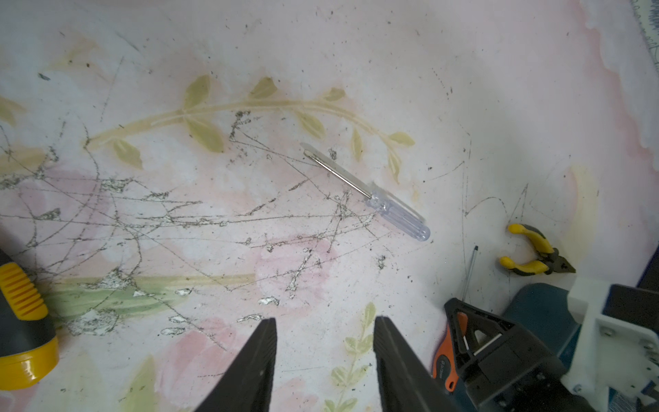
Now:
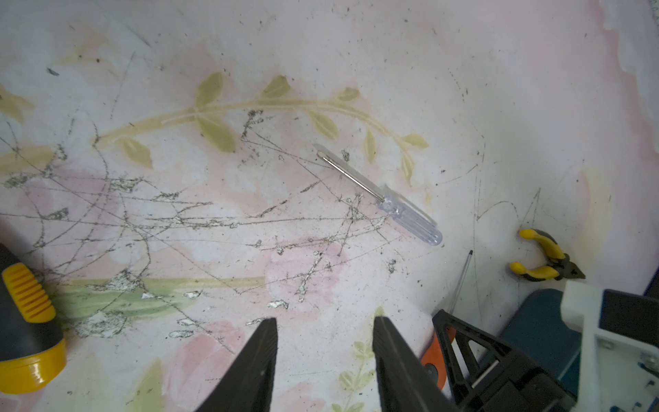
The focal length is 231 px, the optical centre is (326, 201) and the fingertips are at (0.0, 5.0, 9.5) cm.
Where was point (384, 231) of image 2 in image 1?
[372, 227]
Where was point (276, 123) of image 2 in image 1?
[263, 124]
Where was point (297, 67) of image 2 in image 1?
[283, 68]
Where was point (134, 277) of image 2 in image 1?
[125, 275]
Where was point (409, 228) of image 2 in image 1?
[398, 224]
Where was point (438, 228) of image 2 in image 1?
[426, 224]
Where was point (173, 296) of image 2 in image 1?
[165, 294]
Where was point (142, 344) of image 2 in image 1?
[134, 341]
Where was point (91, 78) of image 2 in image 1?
[82, 82]
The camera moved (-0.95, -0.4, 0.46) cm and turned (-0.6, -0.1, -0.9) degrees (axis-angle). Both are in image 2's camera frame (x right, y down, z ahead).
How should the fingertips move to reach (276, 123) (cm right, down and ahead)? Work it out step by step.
Match in image 1: (263, 124)
Lens distortion: small, but non-square pixels can throw off triangulation
Estimated depth ≈ 17.3 cm
Right of the camera ≈ -3.7 cm
Down from the camera ≈ -5.5 cm
Offset = (right, down, depth) - fingertips = (-3.7, -5.5, 17.3) - (0.0, 5.0, 9.5) = (-3.7, -10.5, 7.8) cm
Would the fingertips close on that exact spot? no
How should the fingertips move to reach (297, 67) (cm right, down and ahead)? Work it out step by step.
Match in image 1: (283, 68)
Lens distortion: small, but non-square pixels can throw off triangulation
Estimated depth ≈ 17.2 cm
Right of the camera ≈ -2.2 cm
Down from the camera ≈ -9.4 cm
Offset = (right, down, depth) - fingertips = (-2.2, -9.4, 17.2) - (0.0, 5.0, 9.5) = (-2.2, -14.4, 7.7) cm
Would the fingertips close on that exact spot? no
